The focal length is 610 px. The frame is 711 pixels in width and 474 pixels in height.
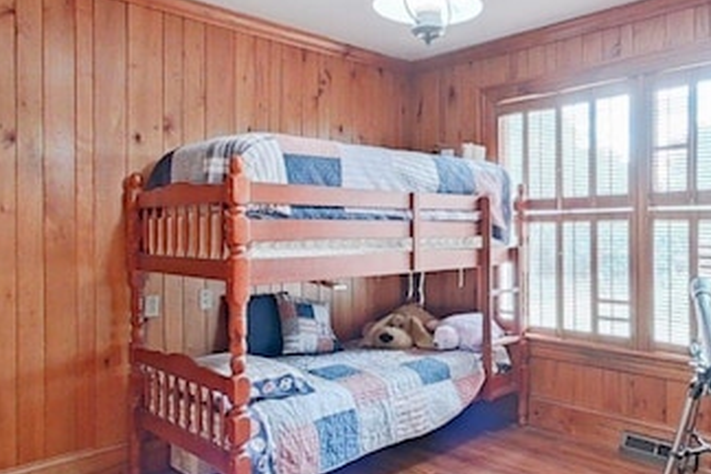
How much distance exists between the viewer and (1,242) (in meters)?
2.98

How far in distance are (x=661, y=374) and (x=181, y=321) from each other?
263 cm

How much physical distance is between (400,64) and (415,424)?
8.65 ft

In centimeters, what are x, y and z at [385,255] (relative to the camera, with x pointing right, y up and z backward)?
(17, -9, -306)

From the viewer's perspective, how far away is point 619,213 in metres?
3.34

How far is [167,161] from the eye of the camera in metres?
3.17

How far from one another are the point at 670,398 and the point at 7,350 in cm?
325

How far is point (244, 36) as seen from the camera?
3.75 metres

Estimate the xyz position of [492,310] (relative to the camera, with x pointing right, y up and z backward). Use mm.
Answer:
(872, -456, -3732)

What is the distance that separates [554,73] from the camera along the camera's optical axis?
3.64 meters

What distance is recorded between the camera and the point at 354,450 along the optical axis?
113 inches

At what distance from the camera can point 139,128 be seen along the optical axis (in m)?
3.37

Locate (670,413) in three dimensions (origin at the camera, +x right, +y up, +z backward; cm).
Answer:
(170, -95, -309)

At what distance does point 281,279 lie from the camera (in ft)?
8.89

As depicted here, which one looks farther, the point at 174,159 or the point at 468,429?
the point at 468,429

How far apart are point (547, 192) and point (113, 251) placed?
2.51 m

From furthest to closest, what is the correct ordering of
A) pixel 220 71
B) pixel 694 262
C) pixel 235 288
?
pixel 220 71 → pixel 694 262 → pixel 235 288

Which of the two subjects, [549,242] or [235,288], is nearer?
[235,288]

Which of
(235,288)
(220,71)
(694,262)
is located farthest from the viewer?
(220,71)

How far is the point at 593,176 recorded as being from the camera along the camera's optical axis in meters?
3.49

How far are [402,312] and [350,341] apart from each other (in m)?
0.41

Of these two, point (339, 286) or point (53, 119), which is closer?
point (53, 119)

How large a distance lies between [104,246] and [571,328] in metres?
2.64
